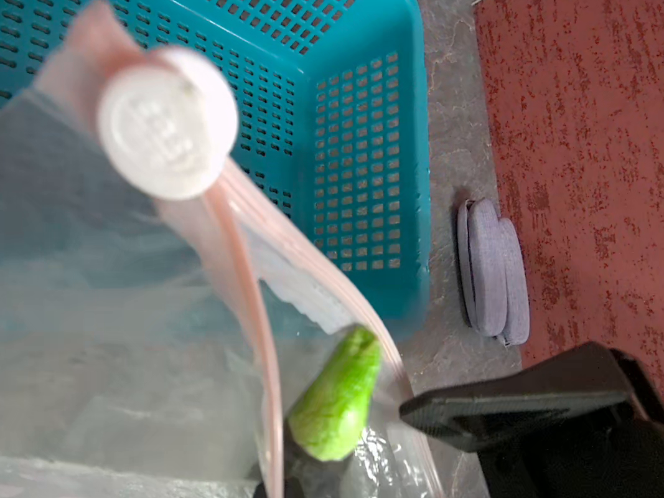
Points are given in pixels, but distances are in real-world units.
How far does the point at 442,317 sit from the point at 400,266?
227 mm

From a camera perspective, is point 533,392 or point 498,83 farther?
point 498,83

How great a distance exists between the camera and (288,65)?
1.258 ft

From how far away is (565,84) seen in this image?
26.59 inches

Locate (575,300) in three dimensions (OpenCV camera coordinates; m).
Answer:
(0.360, 0.074, 0.681)

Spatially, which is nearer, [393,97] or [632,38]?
[393,97]

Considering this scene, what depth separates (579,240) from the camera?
0.67 meters

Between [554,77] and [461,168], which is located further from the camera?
[554,77]

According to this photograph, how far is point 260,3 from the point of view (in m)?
0.33

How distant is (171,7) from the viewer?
0.30 m

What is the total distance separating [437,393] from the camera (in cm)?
13.0

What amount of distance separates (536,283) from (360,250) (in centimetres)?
47.9

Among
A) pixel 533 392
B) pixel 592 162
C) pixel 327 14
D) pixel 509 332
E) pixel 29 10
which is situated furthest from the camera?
pixel 592 162

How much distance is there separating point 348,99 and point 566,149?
0.45 metres

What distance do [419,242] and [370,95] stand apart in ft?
0.41

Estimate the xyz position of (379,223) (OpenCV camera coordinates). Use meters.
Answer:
(0.036, -0.018, 0.342)

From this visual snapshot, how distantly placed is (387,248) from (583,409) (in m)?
0.19

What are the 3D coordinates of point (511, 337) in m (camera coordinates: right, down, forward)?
(0.233, 0.111, 0.590)

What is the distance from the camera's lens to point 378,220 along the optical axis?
34.2cm

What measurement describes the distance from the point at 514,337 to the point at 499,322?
48mm

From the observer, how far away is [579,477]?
0.16 metres

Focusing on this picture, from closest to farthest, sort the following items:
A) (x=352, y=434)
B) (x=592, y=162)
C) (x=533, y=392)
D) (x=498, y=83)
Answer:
1. (x=352, y=434)
2. (x=533, y=392)
3. (x=592, y=162)
4. (x=498, y=83)

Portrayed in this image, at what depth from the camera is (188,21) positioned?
31.4cm
